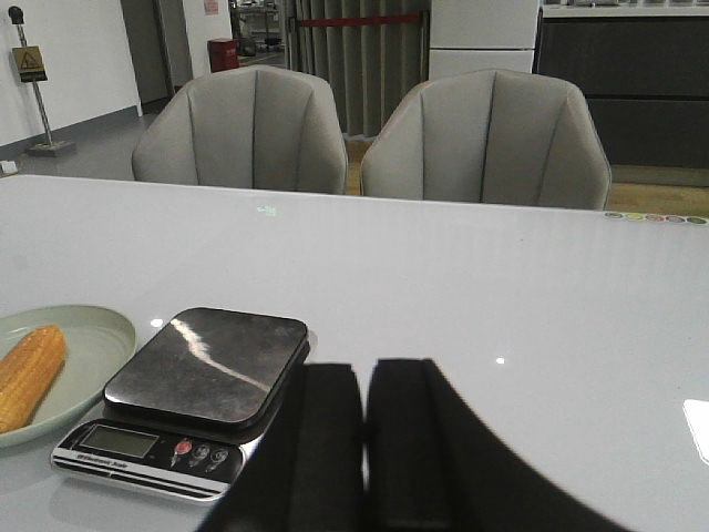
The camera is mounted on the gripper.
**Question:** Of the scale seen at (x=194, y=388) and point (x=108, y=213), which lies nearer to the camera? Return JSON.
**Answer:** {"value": "scale seen at (x=194, y=388)"}

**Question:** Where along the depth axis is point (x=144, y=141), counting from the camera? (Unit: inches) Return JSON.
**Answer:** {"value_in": 47.8}

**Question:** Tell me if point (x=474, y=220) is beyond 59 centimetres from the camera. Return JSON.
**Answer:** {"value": true}

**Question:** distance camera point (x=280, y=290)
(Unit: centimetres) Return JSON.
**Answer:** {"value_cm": 66.1}

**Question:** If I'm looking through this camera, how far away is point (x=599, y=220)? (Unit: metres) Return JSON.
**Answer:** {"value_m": 0.827}

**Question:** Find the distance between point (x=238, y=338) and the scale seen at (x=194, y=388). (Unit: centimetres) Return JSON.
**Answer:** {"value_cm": 7.1}

